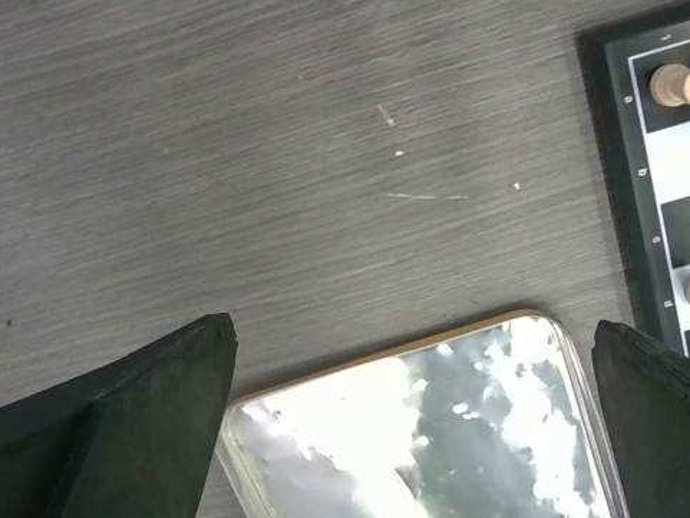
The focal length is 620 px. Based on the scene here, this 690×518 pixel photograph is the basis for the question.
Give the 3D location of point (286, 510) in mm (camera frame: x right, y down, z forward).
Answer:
(-30, 135, 342)

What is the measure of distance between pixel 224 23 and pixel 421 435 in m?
0.217

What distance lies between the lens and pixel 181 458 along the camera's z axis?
0.121 metres

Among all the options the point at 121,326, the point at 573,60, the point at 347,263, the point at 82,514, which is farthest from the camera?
the point at 121,326

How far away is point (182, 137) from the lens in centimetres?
28.8

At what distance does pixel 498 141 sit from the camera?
0.272 metres

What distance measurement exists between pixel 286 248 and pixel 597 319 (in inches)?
6.09

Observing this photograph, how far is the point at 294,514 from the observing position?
1.123 feet

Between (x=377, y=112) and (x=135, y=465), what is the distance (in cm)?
20.3

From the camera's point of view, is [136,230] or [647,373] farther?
[136,230]

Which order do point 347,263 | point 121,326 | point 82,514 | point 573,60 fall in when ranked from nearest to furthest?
point 82,514, point 573,60, point 347,263, point 121,326

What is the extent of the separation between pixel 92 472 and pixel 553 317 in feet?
0.802

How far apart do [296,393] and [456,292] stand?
0.317 ft

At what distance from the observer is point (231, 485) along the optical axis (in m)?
0.339

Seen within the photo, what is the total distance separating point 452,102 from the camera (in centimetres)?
26.9

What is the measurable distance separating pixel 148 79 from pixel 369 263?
127mm

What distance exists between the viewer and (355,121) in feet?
0.908

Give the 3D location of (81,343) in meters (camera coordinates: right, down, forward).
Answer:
(-0.129, 0.042, 0.326)

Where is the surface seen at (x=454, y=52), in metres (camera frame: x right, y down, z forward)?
(0.048, -0.089, 0.263)

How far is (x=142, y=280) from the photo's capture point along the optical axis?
312mm

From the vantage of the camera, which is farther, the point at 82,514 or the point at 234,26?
the point at 234,26

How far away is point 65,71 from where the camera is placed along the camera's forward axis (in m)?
0.285
